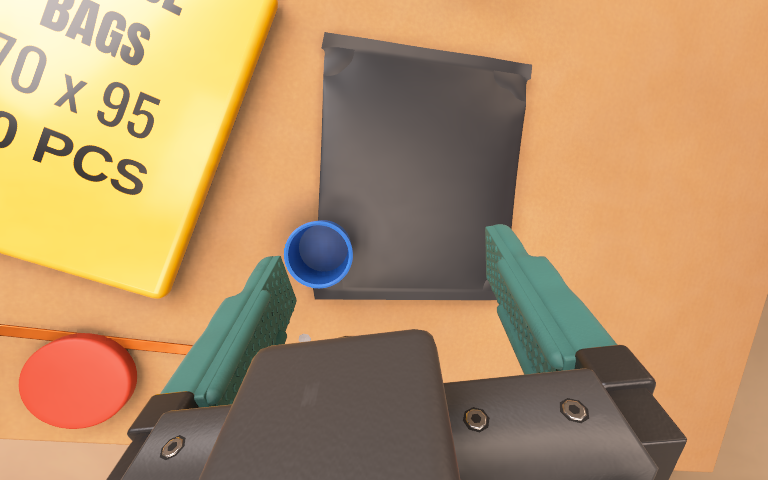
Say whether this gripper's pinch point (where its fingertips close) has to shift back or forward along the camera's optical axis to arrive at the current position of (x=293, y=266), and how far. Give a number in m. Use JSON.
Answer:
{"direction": "forward", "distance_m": 0.179}

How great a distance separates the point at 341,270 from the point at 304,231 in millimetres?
64

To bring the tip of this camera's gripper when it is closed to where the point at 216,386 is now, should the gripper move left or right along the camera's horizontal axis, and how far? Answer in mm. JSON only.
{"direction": "left", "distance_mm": 48}

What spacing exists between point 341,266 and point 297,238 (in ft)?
0.189

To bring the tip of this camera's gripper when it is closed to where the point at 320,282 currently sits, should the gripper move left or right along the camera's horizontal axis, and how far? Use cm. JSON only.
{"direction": "left", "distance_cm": 6.6}

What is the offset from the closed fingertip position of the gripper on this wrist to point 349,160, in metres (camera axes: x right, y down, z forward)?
(-0.040, -0.102, 0.214)

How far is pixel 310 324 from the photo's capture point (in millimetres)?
398

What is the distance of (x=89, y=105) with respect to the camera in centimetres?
30.6

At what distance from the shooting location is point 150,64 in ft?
1.024

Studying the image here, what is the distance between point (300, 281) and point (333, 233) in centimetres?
7.6

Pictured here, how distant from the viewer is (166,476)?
0.203 ft

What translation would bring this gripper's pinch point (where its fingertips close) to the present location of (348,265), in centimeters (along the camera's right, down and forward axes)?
(-3.6, 1.3, 17.3)

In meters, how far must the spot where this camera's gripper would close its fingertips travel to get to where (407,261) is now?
0.245

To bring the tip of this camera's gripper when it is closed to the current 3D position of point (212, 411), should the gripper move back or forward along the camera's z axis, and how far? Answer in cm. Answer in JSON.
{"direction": "back", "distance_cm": 8.5}

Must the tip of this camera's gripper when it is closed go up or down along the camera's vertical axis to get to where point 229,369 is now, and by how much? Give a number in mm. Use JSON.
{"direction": "down", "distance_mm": 27}

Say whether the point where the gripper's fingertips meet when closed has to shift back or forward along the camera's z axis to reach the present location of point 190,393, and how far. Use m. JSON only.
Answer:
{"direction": "back", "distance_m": 0.068}

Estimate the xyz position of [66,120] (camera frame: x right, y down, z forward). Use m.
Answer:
(-0.294, -0.111, 0.304)

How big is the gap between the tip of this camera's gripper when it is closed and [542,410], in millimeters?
103

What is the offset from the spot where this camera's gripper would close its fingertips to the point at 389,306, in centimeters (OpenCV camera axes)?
(0.6, 7.2, 25.8)

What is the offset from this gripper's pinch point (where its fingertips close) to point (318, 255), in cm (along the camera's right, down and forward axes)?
(-7.7, 0.6, 22.4)
